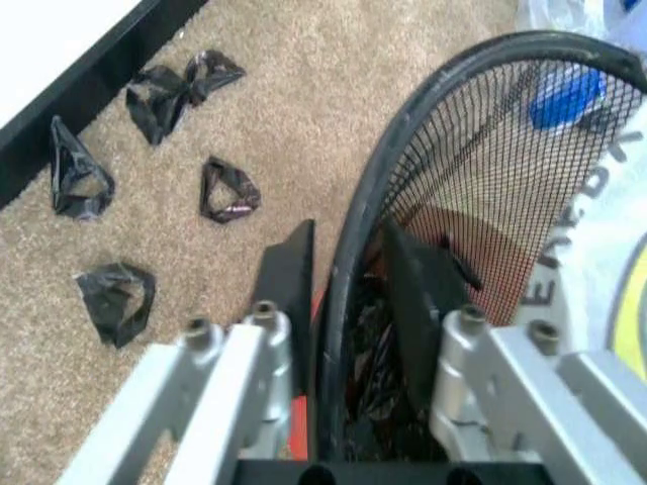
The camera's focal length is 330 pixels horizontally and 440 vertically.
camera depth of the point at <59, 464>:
27.5 cm
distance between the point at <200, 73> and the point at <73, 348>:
25.3 cm
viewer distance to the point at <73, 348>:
29.6 cm
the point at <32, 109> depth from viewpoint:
28.6 cm
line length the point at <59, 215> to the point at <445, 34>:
51.9 cm
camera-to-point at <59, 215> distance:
31.6 cm
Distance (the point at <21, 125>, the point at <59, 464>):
22.2 cm
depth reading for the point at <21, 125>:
28.5 cm
